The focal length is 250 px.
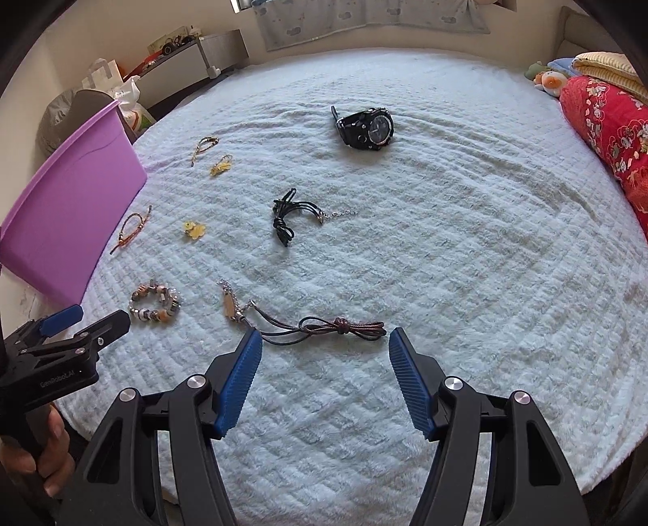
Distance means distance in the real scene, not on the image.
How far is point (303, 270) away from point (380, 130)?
0.200 m

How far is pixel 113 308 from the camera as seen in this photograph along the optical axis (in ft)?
0.695

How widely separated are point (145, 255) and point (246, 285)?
0.540 ft

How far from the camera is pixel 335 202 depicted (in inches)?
8.97

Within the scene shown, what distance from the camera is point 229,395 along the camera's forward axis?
2.94 inches

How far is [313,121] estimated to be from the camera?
333 millimetres

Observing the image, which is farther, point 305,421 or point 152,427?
point 305,421

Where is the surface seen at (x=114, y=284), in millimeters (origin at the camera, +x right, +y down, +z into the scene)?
(-268, 10, 232)

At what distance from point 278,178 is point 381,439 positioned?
26.7 centimetres

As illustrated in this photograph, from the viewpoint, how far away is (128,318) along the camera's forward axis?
148 millimetres

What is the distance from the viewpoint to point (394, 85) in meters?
0.417

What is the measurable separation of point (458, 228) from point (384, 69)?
63.2cm

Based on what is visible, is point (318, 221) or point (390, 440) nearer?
point (390, 440)

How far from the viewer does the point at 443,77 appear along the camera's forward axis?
44.9cm

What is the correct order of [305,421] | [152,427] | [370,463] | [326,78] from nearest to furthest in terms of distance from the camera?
[152,427], [370,463], [305,421], [326,78]

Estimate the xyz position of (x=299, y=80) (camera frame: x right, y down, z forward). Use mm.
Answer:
(-68, -527, 517)

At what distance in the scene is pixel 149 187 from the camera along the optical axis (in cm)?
35.1
